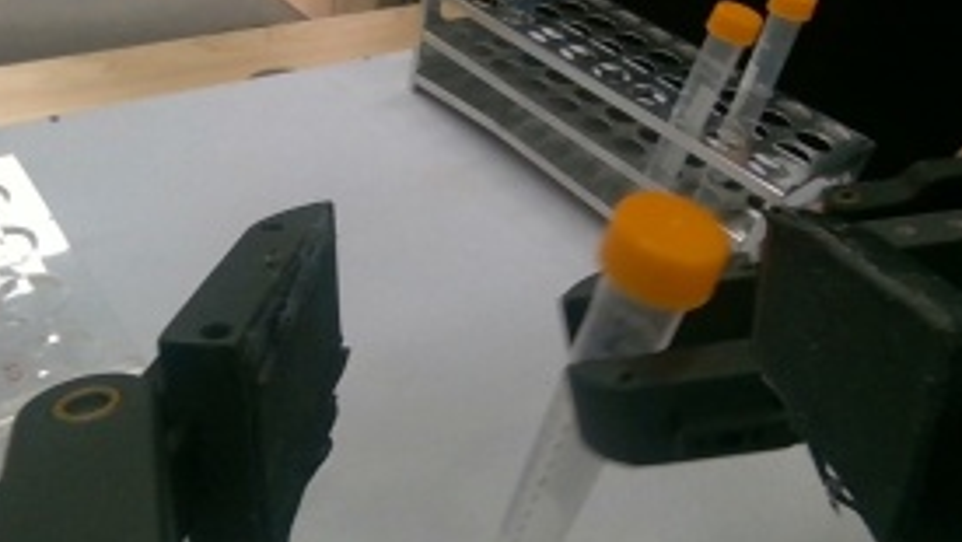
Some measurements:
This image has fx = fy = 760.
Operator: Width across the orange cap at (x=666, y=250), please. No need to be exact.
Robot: Somewhere near 2 cm.
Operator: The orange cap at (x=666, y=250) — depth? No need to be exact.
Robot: I'd estimate 13 cm.
